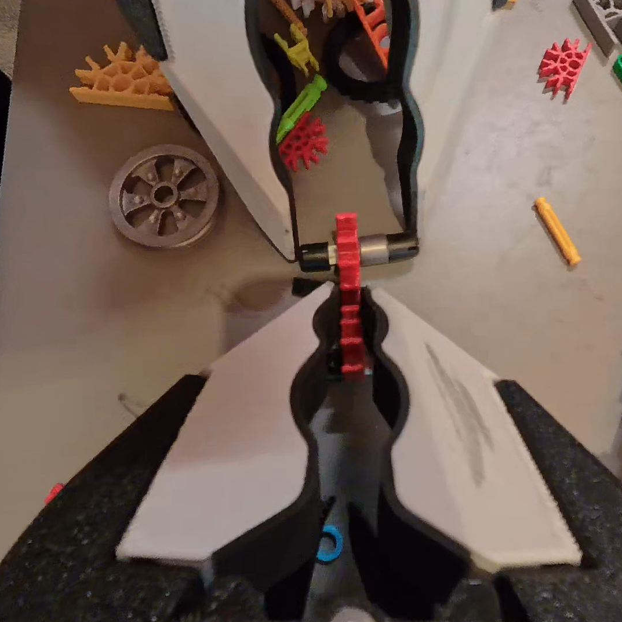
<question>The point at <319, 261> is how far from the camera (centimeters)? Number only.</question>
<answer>15.3</answer>
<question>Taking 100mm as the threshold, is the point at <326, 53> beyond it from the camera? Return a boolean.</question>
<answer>True</answer>
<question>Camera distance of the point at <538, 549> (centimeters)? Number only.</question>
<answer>5.9</answer>
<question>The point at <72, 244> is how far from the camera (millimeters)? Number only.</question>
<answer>177</answer>
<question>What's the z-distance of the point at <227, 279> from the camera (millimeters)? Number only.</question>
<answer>165</answer>
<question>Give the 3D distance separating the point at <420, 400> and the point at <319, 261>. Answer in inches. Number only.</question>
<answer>3.0</answer>
